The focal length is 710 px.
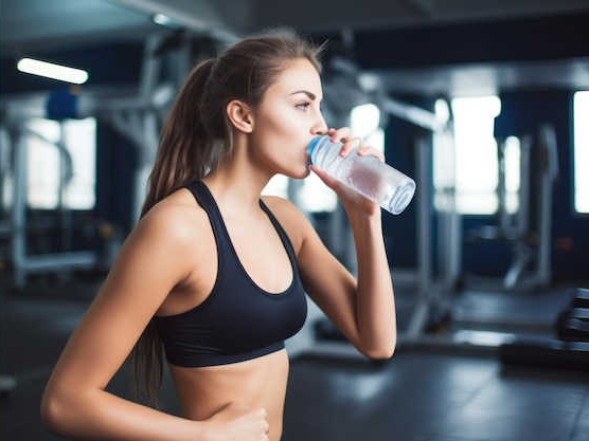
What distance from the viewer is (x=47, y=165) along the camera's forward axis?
18.2ft

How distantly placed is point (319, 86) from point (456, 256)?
5990mm

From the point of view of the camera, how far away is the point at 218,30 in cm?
425

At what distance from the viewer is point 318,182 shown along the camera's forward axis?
7186 mm

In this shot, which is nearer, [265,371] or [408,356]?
[265,371]

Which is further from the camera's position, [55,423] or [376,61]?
[376,61]

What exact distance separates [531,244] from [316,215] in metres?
2.32

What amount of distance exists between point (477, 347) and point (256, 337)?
10.6 ft

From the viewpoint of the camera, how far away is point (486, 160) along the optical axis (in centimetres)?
734

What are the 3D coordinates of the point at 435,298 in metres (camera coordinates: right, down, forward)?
(0.93, 0.51, 4.71)

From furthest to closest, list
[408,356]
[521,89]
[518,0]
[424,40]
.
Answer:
[521,89] > [424,40] > [518,0] > [408,356]

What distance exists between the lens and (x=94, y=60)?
4.28 m

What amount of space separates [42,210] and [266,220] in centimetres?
484

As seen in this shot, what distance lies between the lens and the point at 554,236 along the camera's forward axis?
279 inches

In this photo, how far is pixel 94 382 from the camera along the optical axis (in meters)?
0.83

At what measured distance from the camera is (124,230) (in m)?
6.70

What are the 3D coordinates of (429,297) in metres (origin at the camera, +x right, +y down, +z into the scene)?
(0.86, 0.49, 4.56)

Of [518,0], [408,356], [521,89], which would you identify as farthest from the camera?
[521,89]

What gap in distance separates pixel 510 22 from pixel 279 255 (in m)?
5.24

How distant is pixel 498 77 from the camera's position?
6441 mm

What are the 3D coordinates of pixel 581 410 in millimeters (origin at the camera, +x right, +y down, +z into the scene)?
(1135, 755, 2844)

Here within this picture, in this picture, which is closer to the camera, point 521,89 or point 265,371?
point 265,371

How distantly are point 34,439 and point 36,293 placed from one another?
3.02m
